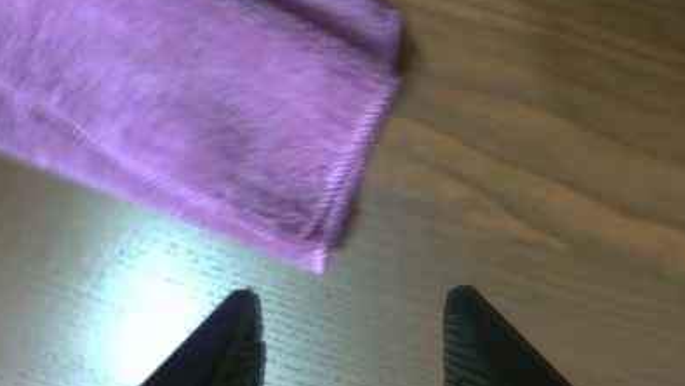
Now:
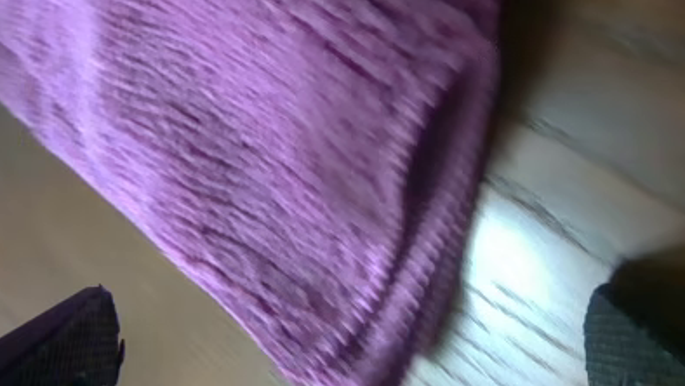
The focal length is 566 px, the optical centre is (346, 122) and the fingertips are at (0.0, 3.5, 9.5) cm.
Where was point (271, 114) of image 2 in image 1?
[284, 109]
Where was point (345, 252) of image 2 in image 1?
[312, 180]
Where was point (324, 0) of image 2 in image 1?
[339, 54]
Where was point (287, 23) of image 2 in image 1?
[317, 62]
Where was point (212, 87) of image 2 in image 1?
[244, 95]
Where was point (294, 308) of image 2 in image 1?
[287, 212]
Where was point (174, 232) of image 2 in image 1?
[200, 180]
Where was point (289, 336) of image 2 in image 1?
[285, 226]
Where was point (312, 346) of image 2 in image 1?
[299, 229]
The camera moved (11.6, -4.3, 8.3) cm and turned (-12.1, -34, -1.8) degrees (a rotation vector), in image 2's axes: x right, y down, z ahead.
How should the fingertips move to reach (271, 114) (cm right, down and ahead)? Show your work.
Same point in image 1: (284, 109)
Lens distortion: small
Without the rotation = (284, 109) rotated by (12.1, 34, 1.8) degrees = (652, -23)
Disparity in x = 652 - 271 = 381 px
Pixels from centre = 652 - 346 = 306 px
Depth = (focal length × move right - pixels from centre × move ahead) / disparity = (566 × 11.6 - 306 × 8.3) / 381 = (6565.6 - 2539.8) / 381 = 4025.8 / 381 = 10.6 cm
Right of the camera = (x - centre x) × depth / focal length = (271 - 346) × 10.6 / 566 = -1.4 cm
Down from the camera = (y - centre y) × depth / focal length = (114 - 122) × 10.6 / 566 = -0.1 cm
From the fingertips = (right, down, depth) - fingertips = (-1.4, -0.1, 10.6) - (0.0, 3.5, 9.5) = (-1.4, -3.6, 1.1) cm
Between the fingers? no
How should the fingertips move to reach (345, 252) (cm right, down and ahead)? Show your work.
Same point in image 1: (312, 180)
Lens distortion: small
Without the rotation = (312, 180) rotated by (12.1, 34, 1.8) degrees = (682, 61)
Disparity in x = 682 - 345 = 337 px
Pixels from centre = 682 - 346 = 336 px
Depth = (focal length × move right - pixels from centre × move ahead) / disparity = (566 × 11.6 - 336 × 8.3) / 337 = (6565.6 - 2788.8) / 337 = 3776.8 / 337 = 11.2 cm
Right of the camera = (x - centre x) × depth / focal length = (345 - 346) × 11.2 / 566 = 0.0 cm
Down from the camera = (y - centre y) × depth / focal length = (252 - 122) × 11.2 / 566 = 2.6 cm
From the fingertips = (right, down, depth) - fingertips = (0.0, 2.6, 11.2) - (0.0, 3.5, 9.5) = (0.0, -0.9, 1.7) cm
Between the fingers? no
